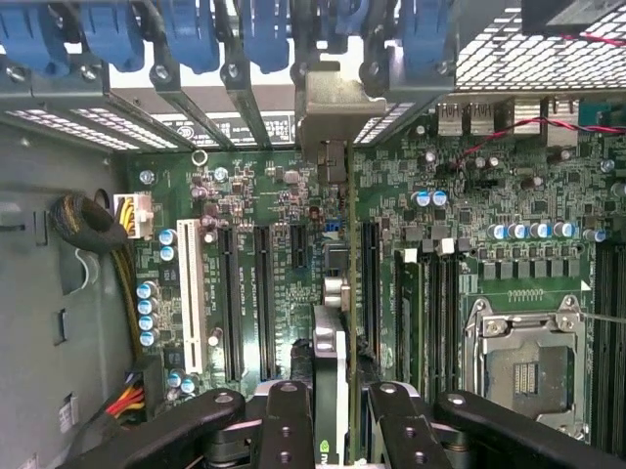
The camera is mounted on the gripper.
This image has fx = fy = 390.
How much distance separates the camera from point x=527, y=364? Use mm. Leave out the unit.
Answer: 233
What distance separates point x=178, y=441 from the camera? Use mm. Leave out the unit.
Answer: 83
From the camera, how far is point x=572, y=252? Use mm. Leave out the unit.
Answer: 230
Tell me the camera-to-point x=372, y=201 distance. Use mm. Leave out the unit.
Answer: 224
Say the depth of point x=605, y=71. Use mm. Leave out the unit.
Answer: 165
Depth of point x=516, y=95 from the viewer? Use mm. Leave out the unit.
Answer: 191
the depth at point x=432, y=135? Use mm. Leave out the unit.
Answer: 215
